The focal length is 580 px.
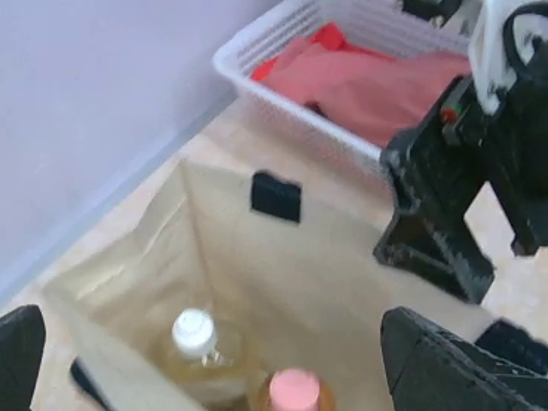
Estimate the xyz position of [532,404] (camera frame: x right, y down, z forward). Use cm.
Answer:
(3.8, 2.9, 8.7)

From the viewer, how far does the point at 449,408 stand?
0.108 m

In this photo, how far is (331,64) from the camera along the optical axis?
779 millimetres

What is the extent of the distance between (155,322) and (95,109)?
320mm

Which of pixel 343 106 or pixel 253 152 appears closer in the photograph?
pixel 343 106

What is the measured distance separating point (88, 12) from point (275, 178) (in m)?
0.351

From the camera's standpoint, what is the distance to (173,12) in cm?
72.4

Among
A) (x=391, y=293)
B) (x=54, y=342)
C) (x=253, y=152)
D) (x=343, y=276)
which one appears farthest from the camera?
(x=253, y=152)

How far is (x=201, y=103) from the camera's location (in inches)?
33.21

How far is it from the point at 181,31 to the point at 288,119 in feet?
0.628

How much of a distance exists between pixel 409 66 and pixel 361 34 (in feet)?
0.560

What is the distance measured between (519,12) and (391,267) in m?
0.161

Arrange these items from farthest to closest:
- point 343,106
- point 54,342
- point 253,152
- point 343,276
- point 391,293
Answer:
point 253,152, point 343,106, point 54,342, point 343,276, point 391,293

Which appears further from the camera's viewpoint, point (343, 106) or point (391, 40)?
point (391, 40)

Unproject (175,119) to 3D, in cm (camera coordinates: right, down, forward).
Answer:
(-13.9, -12.0, 81.6)

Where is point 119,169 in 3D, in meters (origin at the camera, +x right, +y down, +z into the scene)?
(-0.207, -0.047, 0.765)

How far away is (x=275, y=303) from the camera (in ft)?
1.599

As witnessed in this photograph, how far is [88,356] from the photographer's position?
339 millimetres

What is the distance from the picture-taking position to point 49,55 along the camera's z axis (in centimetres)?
60.0

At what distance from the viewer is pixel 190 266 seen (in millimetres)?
480

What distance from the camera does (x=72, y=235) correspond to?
705 mm

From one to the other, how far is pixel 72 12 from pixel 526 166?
49.6 cm

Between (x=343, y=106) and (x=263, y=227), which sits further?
(x=343, y=106)
